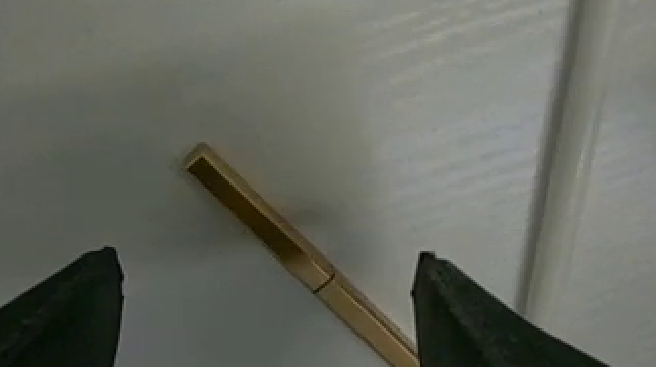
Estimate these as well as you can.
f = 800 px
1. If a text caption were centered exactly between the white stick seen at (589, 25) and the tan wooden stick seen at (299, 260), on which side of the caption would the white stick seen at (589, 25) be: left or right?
right
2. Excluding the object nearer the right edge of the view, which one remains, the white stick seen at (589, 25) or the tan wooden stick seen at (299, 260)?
the tan wooden stick
